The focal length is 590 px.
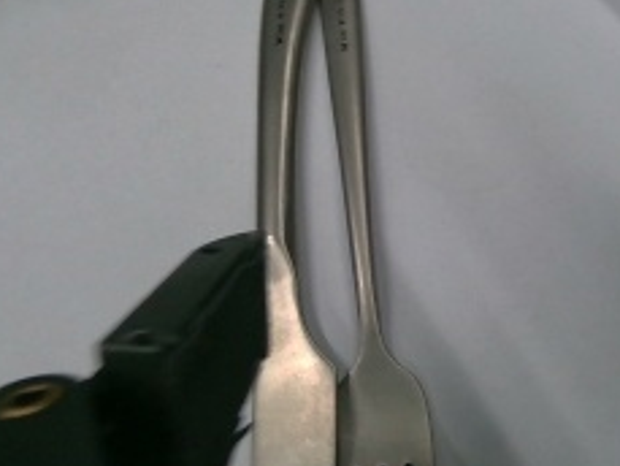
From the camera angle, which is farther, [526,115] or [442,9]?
[442,9]

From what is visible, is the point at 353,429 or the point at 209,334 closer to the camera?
the point at 209,334

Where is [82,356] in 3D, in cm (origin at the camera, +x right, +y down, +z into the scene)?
(-5.6, 3.1, 16.1)

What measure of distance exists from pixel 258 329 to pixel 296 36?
0.118 meters

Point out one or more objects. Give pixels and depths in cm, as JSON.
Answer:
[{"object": "steel fork", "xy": [383, 415], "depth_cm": 13.6}, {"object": "steel knife", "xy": [288, 402], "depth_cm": 14.0}]

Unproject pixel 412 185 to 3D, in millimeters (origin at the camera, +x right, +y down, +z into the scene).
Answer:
(29, -13, 161)

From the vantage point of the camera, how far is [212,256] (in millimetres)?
91

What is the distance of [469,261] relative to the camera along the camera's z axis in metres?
0.149

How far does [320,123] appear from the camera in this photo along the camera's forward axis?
0.174 m

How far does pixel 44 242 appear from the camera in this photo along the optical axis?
0.178 meters

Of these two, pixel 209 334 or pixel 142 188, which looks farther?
pixel 142 188

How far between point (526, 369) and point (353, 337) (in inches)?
1.69

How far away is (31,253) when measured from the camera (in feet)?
0.582

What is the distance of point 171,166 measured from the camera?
0.590 ft

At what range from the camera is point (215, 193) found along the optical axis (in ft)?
0.567

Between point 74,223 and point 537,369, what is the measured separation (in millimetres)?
132

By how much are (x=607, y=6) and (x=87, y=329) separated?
17.8 centimetres

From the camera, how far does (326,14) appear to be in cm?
18.7
